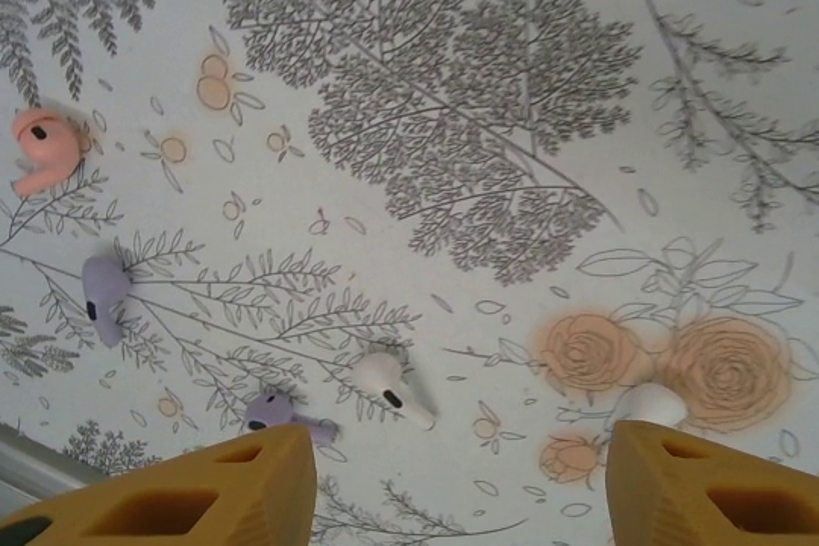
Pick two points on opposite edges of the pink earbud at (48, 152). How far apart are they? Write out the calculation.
True span: about 2.6 cm
Endpoints: (46, 109), (50, 186)
Span in the image = sqrt((50 - 46)^2 + (186 - 109)^2) = 77 px
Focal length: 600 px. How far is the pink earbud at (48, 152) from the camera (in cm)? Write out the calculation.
Distance from the camera = focal length * true span / span in the image = 600 * 2.6 / 77 = 20.3 cm
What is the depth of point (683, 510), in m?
0.07
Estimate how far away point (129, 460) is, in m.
0.23
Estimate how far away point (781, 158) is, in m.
0.16
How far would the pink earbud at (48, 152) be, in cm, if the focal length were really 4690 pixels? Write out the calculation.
Distance from the camera = focal length * true span / span in the image = 4690 * 2.6 / 77 = 158.4 cm
